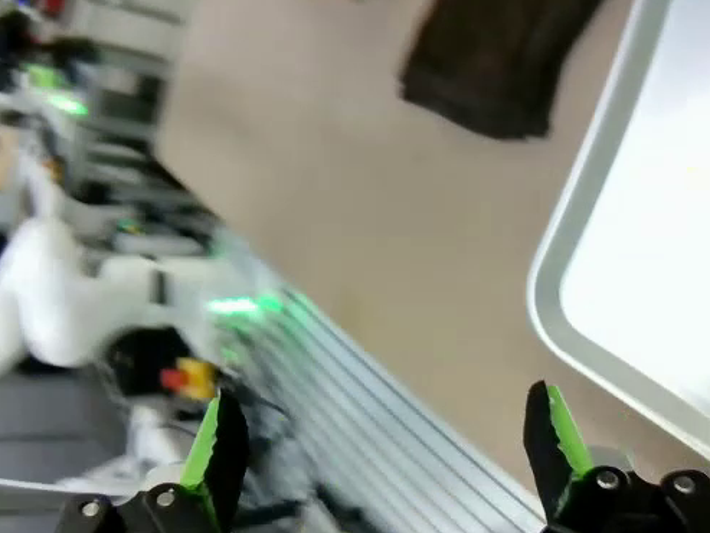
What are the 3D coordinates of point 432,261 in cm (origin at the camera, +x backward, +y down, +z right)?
(-45.2, -0.4, 6.7)

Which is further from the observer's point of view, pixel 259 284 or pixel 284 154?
pixel 259 284

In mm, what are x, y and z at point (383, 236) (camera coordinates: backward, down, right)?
(-495, -28, 27)

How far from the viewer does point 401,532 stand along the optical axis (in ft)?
2.124

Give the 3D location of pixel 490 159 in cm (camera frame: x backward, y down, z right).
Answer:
(-40.9, -8.6, 10.9)

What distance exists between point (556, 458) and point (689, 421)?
0.801 feet

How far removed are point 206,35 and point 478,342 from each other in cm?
67.1

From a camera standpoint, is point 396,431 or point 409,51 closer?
point 409,51

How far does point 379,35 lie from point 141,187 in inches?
76.37

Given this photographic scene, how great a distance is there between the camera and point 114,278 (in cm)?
73.6

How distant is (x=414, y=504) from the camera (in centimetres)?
63.5

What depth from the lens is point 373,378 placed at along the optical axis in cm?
69.5

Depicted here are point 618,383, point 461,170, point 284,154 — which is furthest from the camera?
point 284,154

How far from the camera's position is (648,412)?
0.931ft

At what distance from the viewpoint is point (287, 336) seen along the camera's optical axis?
0.822 meters

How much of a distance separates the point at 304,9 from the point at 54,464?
3749 millimetres

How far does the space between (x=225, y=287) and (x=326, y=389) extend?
25.2cm

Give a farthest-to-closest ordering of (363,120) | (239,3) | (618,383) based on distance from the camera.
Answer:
(239,3), (363,120), (618,383)

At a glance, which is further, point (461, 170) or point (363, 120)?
point (363, 120)

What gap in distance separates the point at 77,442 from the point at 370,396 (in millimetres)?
3618

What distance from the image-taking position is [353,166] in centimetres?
52.7

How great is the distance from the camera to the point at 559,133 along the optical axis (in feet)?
1.195

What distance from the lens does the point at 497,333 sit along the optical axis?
15.90 inches
